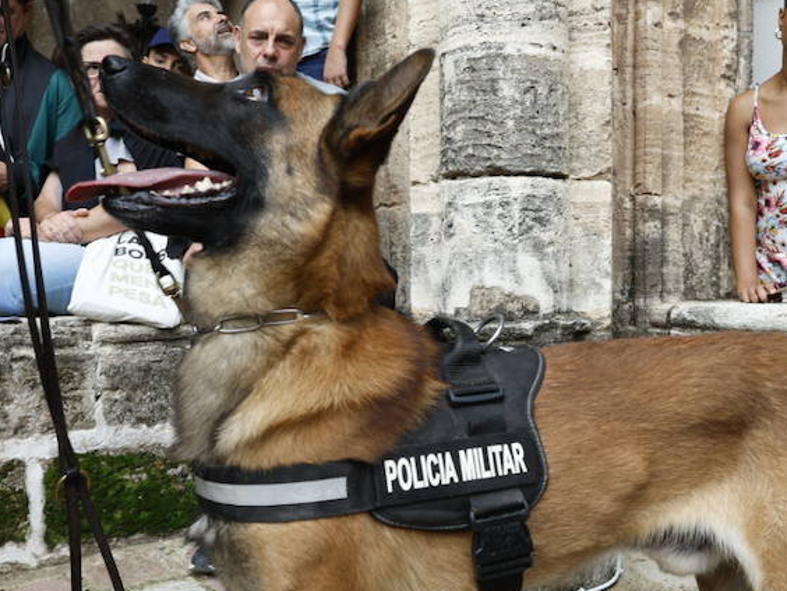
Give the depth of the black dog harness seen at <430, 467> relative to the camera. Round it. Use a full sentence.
From the viewpoint of this photo, the black dog harness seen at <430, 467> is 101 cm away.

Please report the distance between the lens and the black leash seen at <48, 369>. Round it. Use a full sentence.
From the viewpoint of this photo, the black leash seen at <48, 369> is 91 cm away.

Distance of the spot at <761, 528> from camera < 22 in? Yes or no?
no

